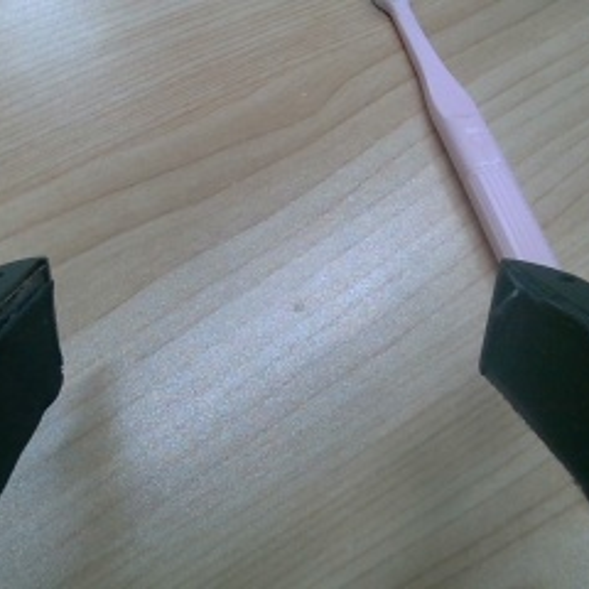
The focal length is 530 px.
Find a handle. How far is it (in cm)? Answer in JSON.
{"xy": [477, 185], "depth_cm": 14.4}
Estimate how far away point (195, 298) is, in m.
0.130
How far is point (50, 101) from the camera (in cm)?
15.7
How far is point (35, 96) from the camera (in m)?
0.158
